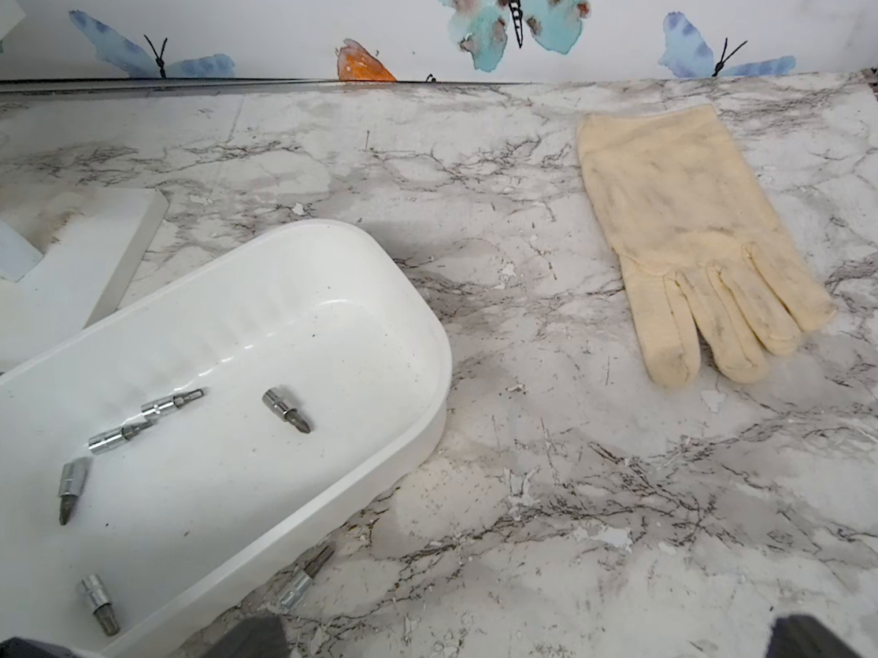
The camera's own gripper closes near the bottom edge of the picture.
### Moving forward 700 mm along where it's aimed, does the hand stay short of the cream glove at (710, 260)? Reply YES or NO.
NO

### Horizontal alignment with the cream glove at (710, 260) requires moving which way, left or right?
right

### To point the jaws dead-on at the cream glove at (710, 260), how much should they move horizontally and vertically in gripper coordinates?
right by 140 mm, then down by 29 mm

